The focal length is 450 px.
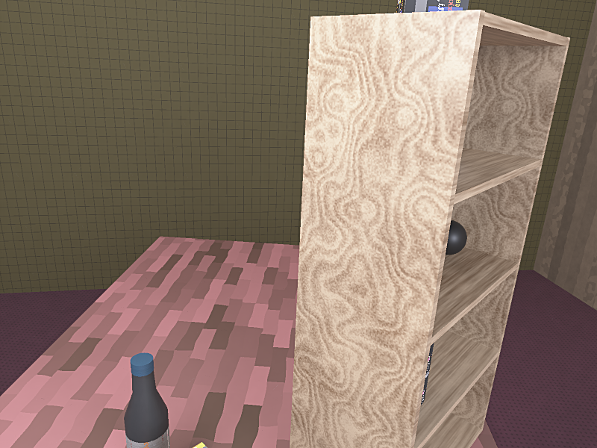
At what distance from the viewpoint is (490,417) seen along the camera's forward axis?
193.6 cm

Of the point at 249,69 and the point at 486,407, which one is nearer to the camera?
the point at 486,407

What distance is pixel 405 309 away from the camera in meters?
0.506

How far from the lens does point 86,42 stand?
2.386m

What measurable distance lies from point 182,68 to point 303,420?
2.269m

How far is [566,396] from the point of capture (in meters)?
2.085

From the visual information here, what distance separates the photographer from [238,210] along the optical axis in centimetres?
284.5

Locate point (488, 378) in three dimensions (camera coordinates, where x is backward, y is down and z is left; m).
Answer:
(-0.796, 0.270, -0.333)

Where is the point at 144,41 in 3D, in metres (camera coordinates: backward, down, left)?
(-2.435, -0.978, 0.826)

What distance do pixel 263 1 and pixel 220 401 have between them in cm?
223.2

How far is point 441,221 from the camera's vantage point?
454mm

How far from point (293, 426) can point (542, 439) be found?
1.610m

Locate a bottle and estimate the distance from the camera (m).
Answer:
(145, 408), 0.625 m

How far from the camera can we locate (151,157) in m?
2.642

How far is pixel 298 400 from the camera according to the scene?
0.668 meters

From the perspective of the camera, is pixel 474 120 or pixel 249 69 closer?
pixel 474 120

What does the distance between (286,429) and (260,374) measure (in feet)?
0.535

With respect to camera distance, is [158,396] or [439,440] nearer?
[158,396]
